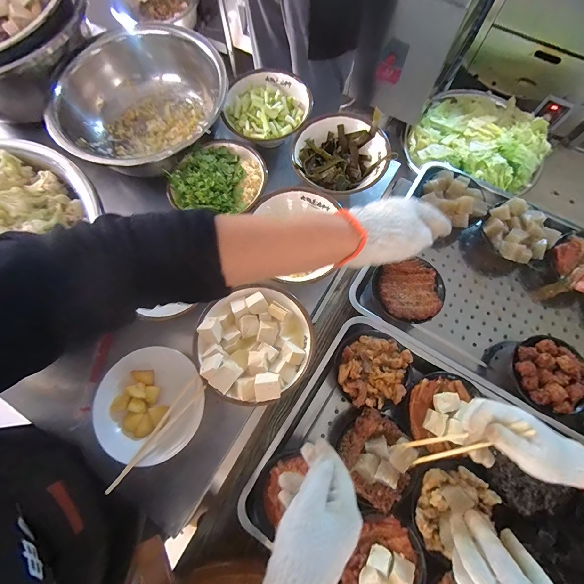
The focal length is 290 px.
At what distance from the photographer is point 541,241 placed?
53.3cm

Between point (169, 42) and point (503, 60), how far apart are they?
1.442 m

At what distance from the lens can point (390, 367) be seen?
491mm

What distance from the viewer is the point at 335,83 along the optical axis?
3.583 feet

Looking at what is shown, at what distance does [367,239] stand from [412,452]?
1.220 ft

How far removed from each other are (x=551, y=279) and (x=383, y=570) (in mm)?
578

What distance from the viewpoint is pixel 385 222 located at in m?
0.262

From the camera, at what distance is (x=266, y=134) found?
56.9 cm

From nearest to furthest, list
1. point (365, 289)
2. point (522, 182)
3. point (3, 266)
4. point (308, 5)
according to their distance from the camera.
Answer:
point (3, 266) < point (365, 289) < point (308, 5) < point (522, 182)

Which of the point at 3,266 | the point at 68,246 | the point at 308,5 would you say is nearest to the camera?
the point at 3,266

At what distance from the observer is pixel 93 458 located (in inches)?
18.53

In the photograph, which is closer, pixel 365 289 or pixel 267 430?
pixel 267 430

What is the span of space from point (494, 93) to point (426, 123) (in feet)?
1.082

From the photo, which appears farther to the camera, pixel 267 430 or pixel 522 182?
pixel 522 182

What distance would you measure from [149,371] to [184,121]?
1.806ft

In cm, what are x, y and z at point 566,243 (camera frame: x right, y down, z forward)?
(52.3, -9.3, 55.1)

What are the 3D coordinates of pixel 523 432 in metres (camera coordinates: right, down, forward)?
(0.275, 0.167, 0.343)

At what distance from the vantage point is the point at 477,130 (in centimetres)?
126.1

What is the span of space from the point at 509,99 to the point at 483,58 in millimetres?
215

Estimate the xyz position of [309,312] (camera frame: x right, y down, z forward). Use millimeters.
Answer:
(34, 40, 554)

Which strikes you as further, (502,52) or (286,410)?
(502,52)

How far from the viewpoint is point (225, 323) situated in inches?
18.34

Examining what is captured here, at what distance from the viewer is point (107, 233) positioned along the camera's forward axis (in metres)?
0.222
